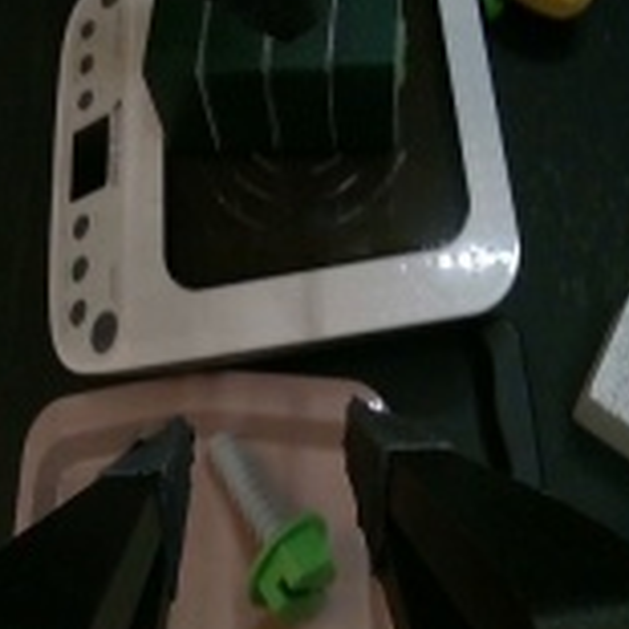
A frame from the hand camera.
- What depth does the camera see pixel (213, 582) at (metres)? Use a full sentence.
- The z-distance from the camera to pixel (213, 582) is 0.240 metres.
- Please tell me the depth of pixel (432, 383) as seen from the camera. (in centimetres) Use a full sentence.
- The depth of pixel (432, 383) is 26.4 centimetres.
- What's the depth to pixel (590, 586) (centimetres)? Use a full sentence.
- The distance from the camera to pixel (590, 586) is 7.9 centimetres.
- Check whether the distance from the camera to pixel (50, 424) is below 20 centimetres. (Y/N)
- N.
